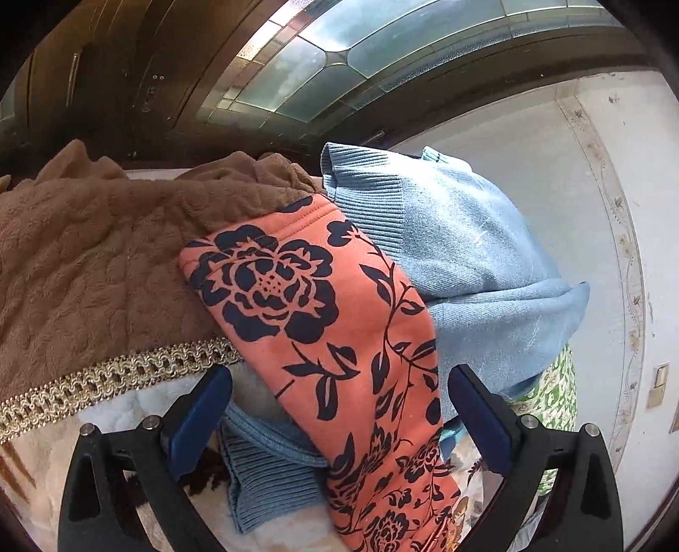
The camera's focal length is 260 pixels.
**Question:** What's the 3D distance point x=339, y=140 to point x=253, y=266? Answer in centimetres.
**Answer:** 70.4 cm

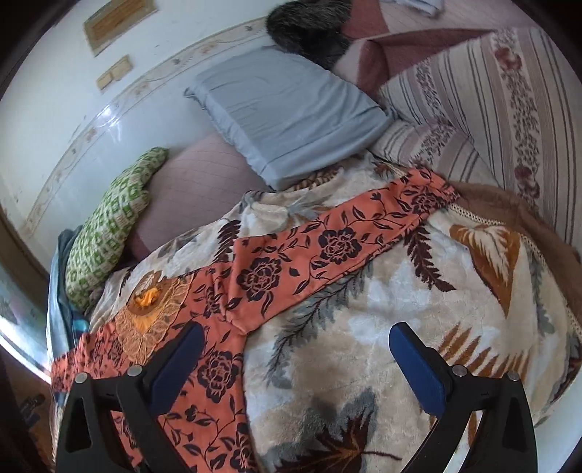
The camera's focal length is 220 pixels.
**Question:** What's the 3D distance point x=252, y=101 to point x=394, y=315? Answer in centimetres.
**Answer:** 56.0 cm

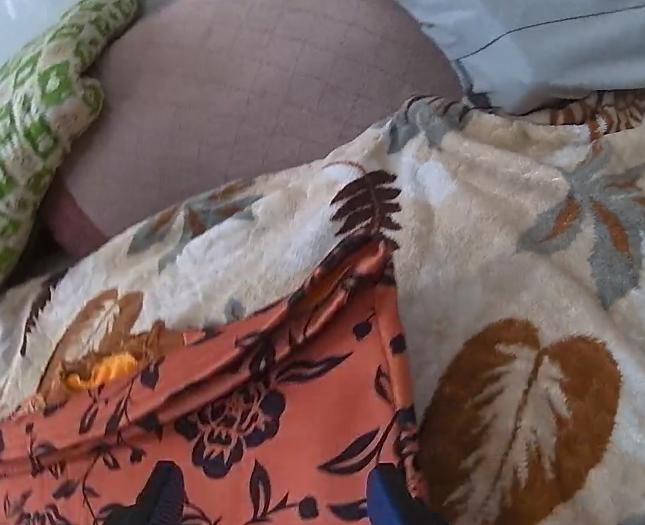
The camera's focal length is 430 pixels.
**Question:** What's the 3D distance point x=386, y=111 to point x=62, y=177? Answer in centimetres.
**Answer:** 36.8 cm

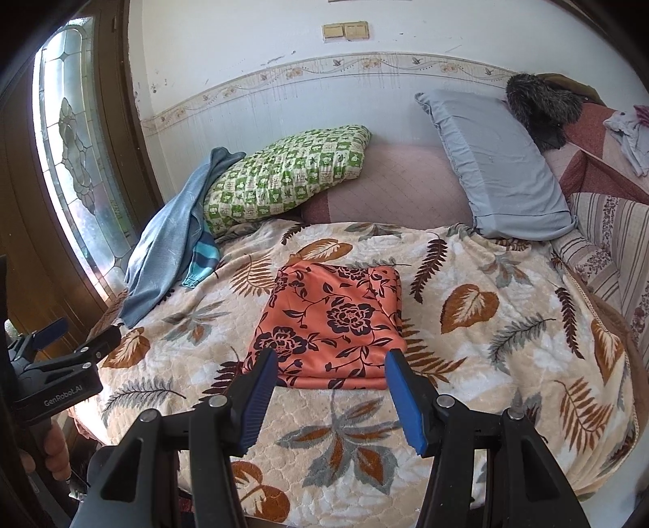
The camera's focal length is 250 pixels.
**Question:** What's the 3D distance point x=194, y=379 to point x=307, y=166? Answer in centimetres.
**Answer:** 58.1 cm

